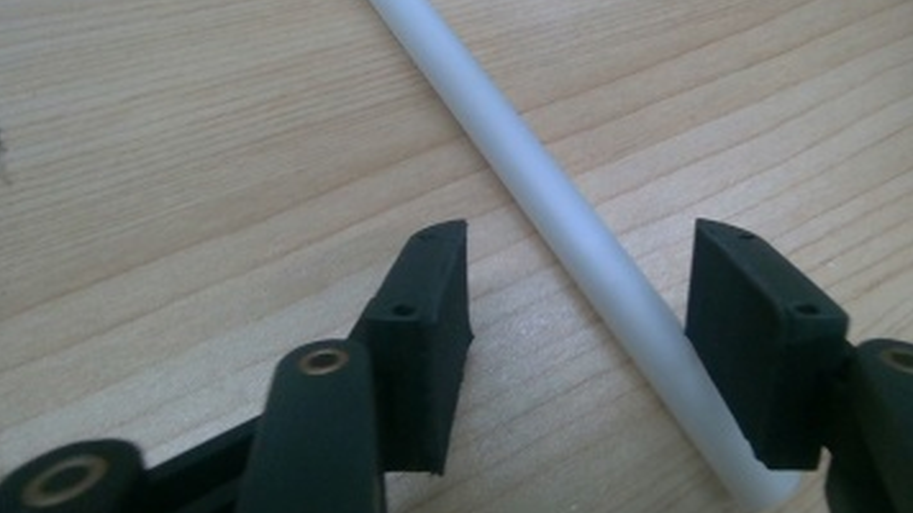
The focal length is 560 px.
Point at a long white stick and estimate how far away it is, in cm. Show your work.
Pixel: (634, 311)
Endpoints: (534, 225), (577, 192)
Apparent size = sqrt((577 - 534)^2 + (225 - 192)^2) = 54 px
Real size: about 1.2 cm
Depth = focal length * real size / apparent size = 560 * 1.2 / 54 = 12.4 cm
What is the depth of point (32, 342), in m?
0.11
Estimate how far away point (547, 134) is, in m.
0.14
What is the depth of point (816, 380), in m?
0.07
